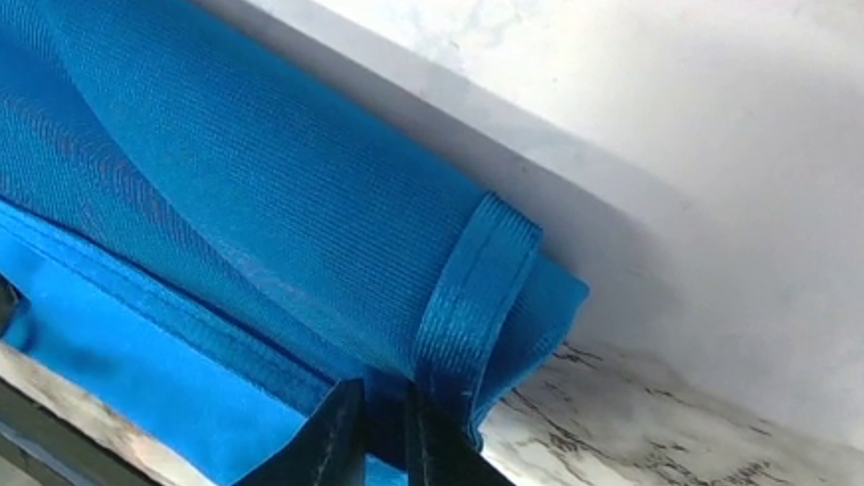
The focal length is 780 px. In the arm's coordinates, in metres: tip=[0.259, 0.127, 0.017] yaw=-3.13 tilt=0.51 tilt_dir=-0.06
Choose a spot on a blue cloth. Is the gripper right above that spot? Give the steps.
Blue cloth: at (4, 102)
Spot straight below the gripper: (385, 398)
Offset right in the image ≈ -0.070 m
Offset up in the image ≈ 0.048 m
Image right, in the arm's axes = (cos(yaw), sin(yaw)) = (cos(-3.13), sin(-3.13)) = (-1.000, -0.012)
Image up, in the arm's axes = (-sin(yaw), cos(yaw)) = (0.012, -1.000)
Move = offset right · image right + offset up · image up = -0.070 · (-1.000, -0.012) + 0.048 · (0.012, -1.000) = (0.071, -0.047) m
Goal = tip + move = (0.259, 0.127) + (0.071, -0.047) = (0.330, 0.080) m
Length of the move = √(0.071² + (-0.047)²) = 0.085 m
Lined up (within 0.02 m)? 0.085 ≥ 0.02, so no
